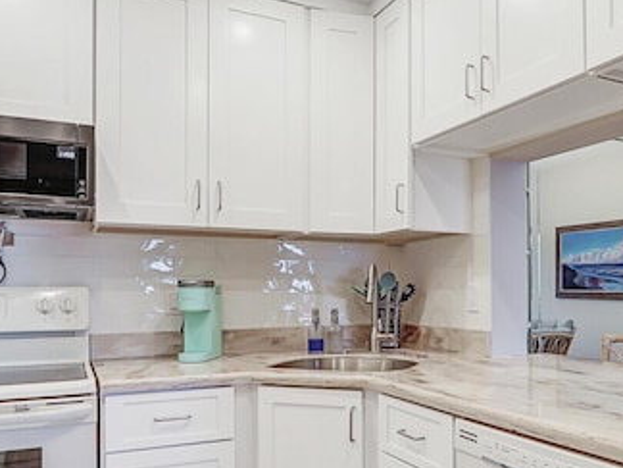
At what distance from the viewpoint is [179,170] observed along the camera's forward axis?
8.03 feet

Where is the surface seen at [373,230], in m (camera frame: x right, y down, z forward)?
(0.27, -0.01, 2.69)

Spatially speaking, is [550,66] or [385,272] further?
[385,272]

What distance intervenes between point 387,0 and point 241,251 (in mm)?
1224

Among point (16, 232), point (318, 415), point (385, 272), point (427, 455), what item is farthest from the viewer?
point (385, 272)

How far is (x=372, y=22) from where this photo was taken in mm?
2762

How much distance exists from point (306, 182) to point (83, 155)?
2.81 ft

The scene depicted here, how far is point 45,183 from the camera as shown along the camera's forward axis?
215 cm

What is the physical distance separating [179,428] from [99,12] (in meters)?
1.49

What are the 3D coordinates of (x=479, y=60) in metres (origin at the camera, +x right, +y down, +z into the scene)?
(0.55, -0.56, 2.04)

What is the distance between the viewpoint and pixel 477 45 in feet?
6.70

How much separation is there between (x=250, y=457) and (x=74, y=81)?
4.76 ft

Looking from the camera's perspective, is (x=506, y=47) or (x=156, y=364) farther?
(x=156, y=364)

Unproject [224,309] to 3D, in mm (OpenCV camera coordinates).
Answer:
(-368, 325, 2743)

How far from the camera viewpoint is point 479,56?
203 centimetres

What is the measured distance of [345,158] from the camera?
2.69 metres

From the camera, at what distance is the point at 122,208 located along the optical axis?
2.35m

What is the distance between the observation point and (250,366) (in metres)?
2.32

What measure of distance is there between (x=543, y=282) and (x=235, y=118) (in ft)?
12.5

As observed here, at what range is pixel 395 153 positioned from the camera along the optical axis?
2.57 metres

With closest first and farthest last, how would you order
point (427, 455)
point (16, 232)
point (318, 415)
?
point (427, 455), point (318, 415), point (16, 232)

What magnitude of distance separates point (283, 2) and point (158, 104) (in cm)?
68

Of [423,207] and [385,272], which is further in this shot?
[385,272]
